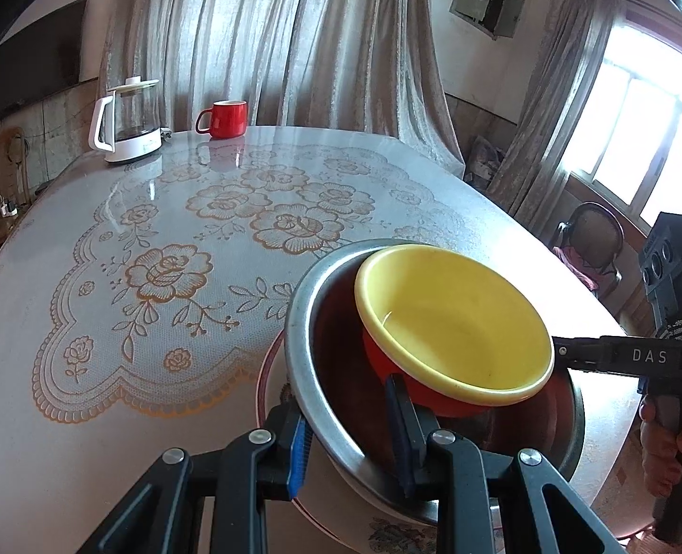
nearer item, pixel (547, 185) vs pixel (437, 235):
pixel (437, 235)
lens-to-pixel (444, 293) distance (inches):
7.1
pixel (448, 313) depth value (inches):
7.1
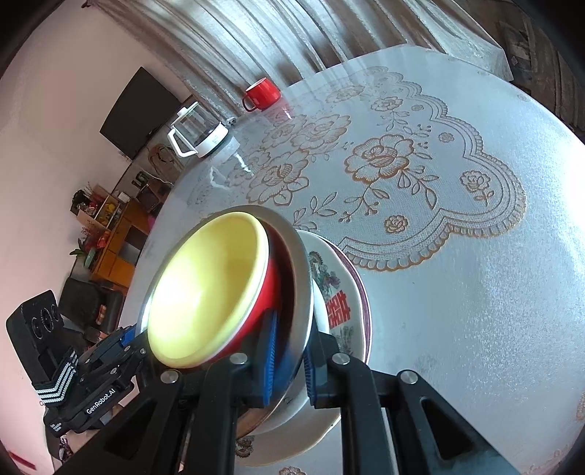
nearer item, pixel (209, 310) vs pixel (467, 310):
pixel (467, 310)
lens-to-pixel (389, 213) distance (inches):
7.6
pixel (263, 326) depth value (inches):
3.9
